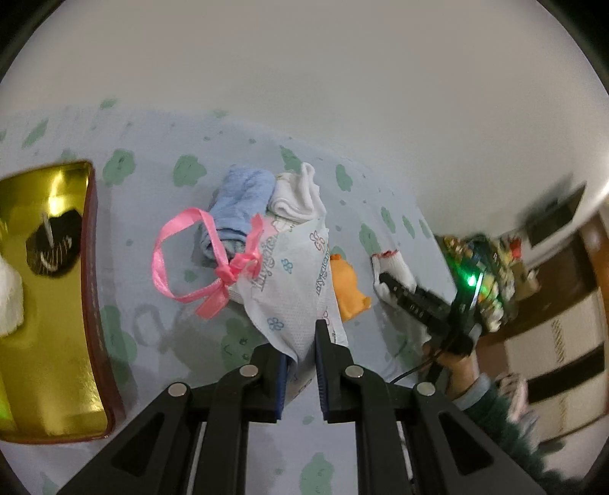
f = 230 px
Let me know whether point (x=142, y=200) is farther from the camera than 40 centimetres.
no

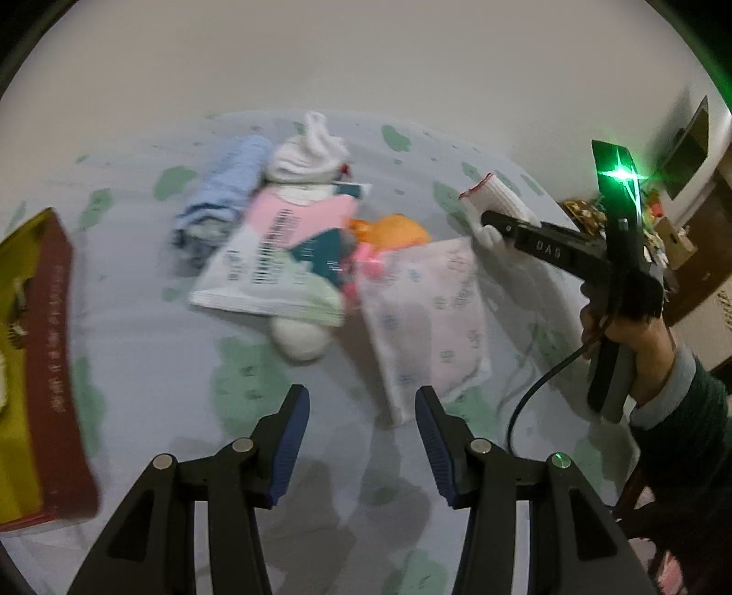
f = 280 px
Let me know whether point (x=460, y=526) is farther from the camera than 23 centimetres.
no

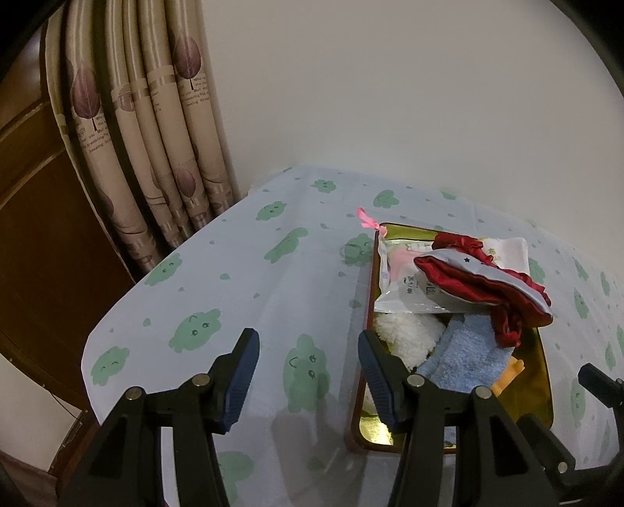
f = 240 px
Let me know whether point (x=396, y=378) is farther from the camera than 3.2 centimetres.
yes

